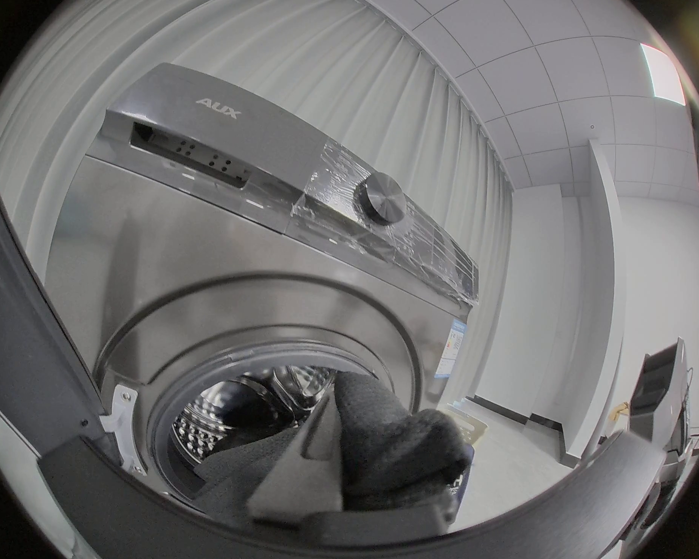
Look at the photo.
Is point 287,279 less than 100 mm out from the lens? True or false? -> False
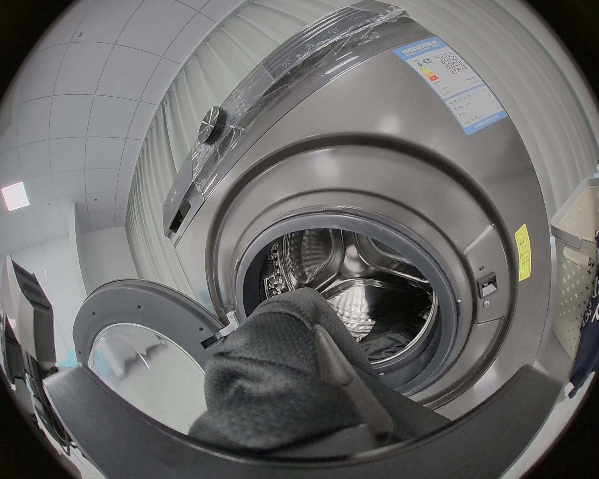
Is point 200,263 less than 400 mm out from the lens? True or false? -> True
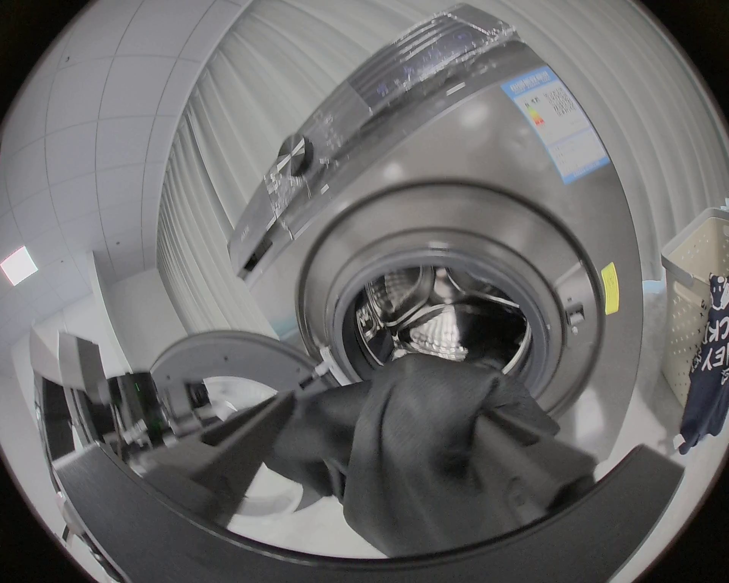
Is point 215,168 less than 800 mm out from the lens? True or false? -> False
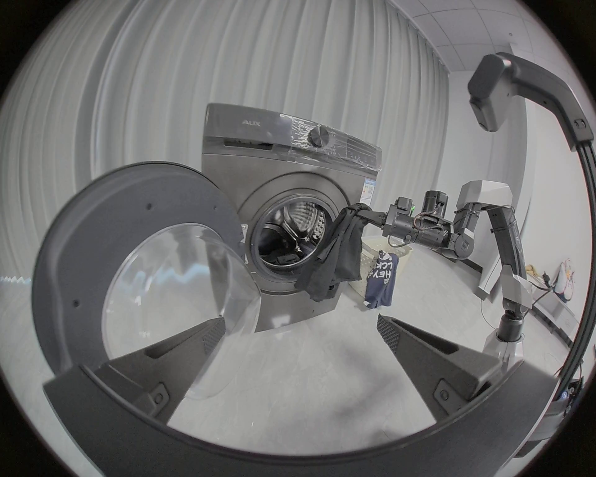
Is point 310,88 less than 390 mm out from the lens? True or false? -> False
